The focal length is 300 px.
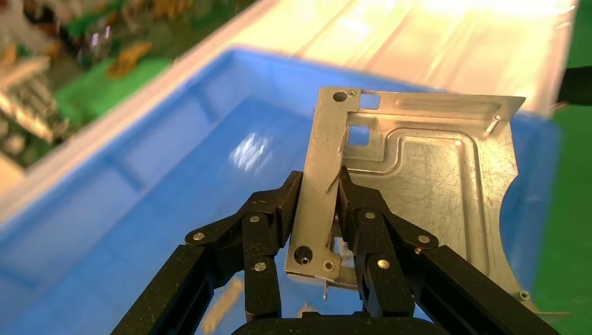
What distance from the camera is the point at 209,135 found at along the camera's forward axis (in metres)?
0.431

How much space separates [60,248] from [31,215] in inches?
1.99

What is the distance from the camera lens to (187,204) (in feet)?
1.200

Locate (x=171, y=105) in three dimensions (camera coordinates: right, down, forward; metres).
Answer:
(-0.156, -0.082, 0.377)

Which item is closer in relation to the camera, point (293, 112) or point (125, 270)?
point (125, 270)

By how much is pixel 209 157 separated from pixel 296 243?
286 millimetres

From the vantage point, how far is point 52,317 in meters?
0.312

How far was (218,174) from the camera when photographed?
385 mm

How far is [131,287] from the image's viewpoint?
317 mm

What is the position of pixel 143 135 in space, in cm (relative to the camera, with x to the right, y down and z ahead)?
(-18.3, -4.2, 36.2)

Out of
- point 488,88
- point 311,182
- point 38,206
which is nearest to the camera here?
point 311,182

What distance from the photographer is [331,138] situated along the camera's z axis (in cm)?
17.4

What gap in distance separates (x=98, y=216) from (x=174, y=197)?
0.284ft

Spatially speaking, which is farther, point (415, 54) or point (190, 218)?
point (415, 54)

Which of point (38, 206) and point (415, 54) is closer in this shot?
point (38, 206)

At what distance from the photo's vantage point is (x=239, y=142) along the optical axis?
41.2 cm

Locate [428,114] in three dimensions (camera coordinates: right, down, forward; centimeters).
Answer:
(8.1, -3.5, 18.7)

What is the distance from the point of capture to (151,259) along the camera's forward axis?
0.332 metres

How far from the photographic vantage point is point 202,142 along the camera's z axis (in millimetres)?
426

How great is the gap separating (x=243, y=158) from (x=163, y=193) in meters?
0.109

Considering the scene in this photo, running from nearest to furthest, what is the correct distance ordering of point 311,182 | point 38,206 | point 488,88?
point 311,182, point 38,206, point 488,88

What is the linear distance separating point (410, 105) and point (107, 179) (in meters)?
0.333

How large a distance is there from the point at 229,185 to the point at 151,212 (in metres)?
0.102
